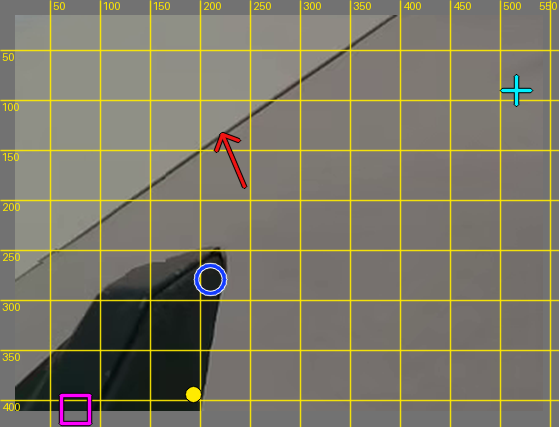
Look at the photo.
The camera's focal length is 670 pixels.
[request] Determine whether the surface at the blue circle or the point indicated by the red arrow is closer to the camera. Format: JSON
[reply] {"answer": "surface at the blue circle"}
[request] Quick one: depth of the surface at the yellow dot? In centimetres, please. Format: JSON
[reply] {"answer_cm": 9.0}
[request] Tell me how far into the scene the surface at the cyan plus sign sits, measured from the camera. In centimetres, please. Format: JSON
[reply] {"answer_cm": 36.3}
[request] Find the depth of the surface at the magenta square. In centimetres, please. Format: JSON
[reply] {"answer_cm": 6.5}
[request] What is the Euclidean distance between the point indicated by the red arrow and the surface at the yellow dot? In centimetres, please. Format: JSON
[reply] {"answer_cm": 33.4}
